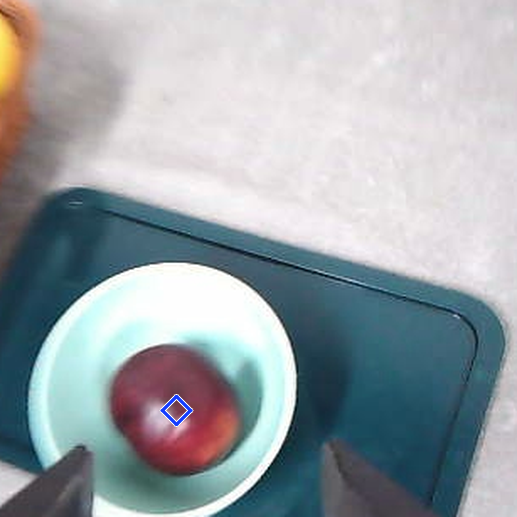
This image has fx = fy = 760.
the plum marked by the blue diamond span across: 5.3 cm.
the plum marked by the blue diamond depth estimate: 33.3 cm.
